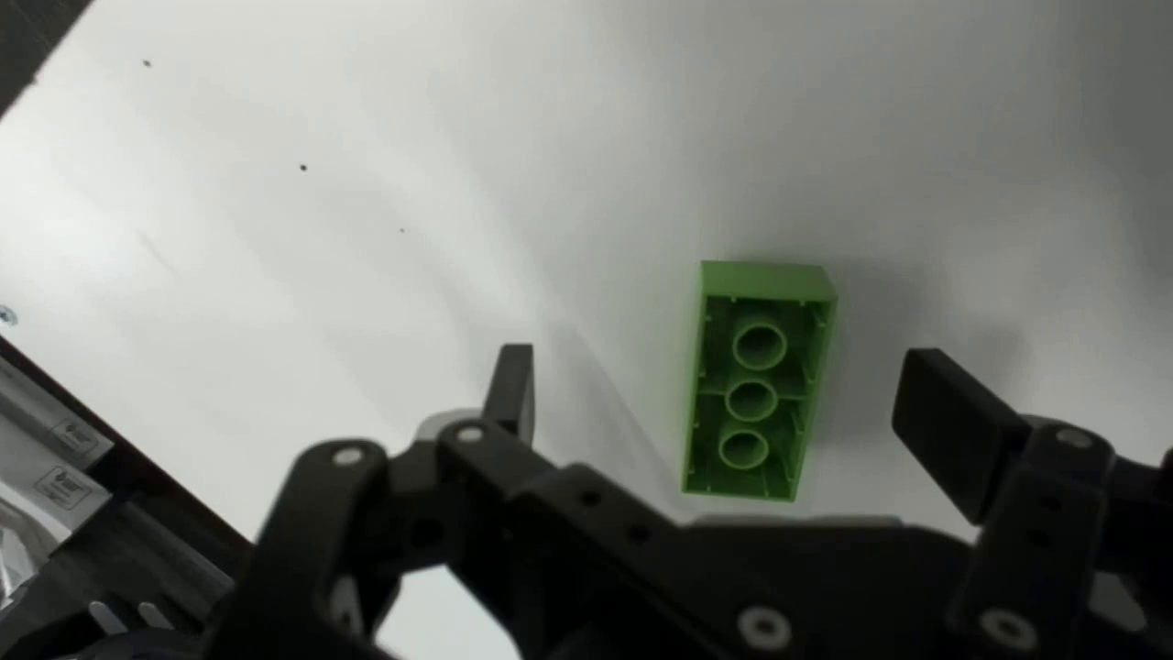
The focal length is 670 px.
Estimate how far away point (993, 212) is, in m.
0.171
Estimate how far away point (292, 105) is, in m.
0.180
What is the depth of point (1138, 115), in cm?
15.8
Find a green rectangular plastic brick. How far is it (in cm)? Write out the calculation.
Location: (767, 301)
Opposite edges: (750, 496), (771, 264)
Span in the image = √((771 - 750)² + (496 - 264)²) = 233 px
Physical span ≈ 6.5 cm
Depth = focal length × physical span / span in the image = 670 × 6.5 / 233 = 18.7 cm
